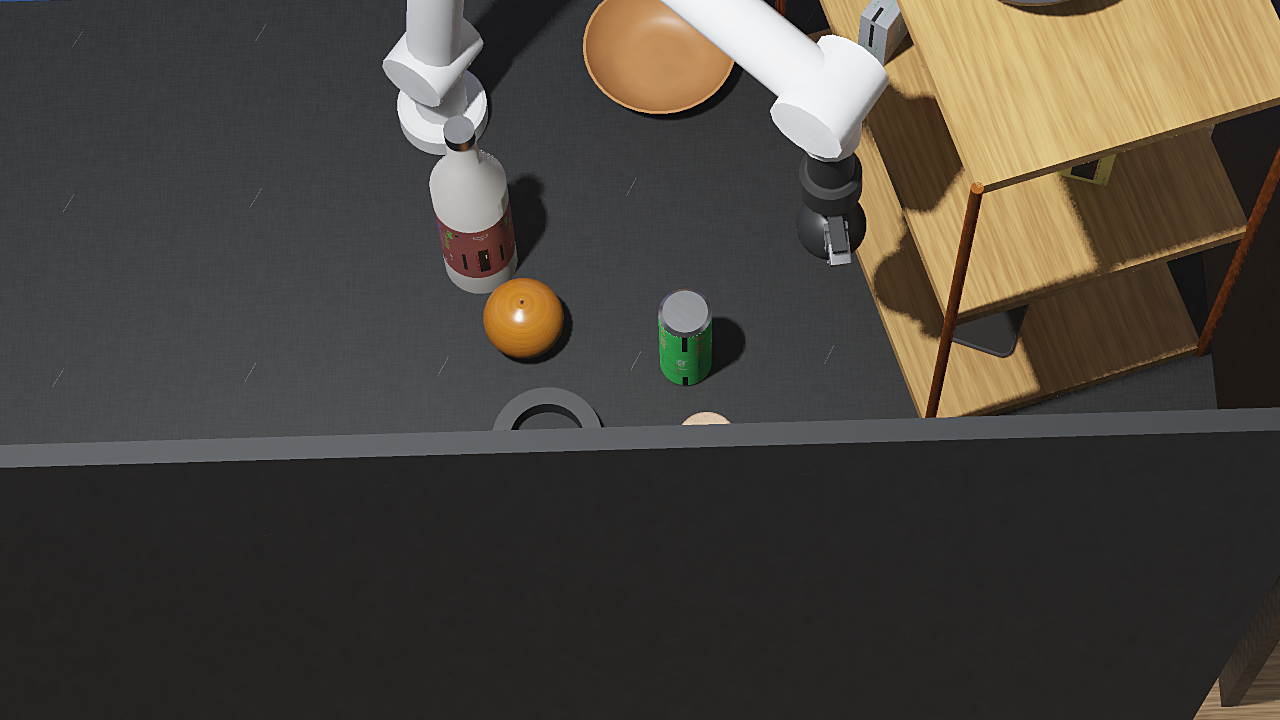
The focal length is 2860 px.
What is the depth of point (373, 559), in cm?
259.5
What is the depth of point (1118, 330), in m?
2.94
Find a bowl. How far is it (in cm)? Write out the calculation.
Position in the image: (651, 57)
Endpoints: (592, 14), (701, 102)
Span in pixels = sqrt((701 - 592)^2 + (102 - 14)^2) = 140 px
Physical span: about 15.3 cm
Distance from the camera = focal length * physical span / span in pixels = 2860 * 15.3 / 140 = 312.6 cm
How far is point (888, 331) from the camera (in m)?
2.95
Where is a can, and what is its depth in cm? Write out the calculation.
Position in the image: (685, 336)
Endpoints: (659, 337), (711, 337)
Span in pixels = 711 - 659 = 52 px
Physical span: about 5.2 cm
Distance from the camera = focal length * physical span / span in pixels = 2860 * 5.2 / 52 = 286.0 cm
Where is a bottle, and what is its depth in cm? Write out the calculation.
Position in the image: (472, 212)
Endpoints: (434, 210), (508, 198)
Span in pixels = sqrt((508 - 434)^2 + (210 - 198)^2) = 75 px
Physical span: about 7.4 cm
Distance from the camera = focal length * physical span / span in pixels = 2860 * 7.4 / 75 = 282.2 cm
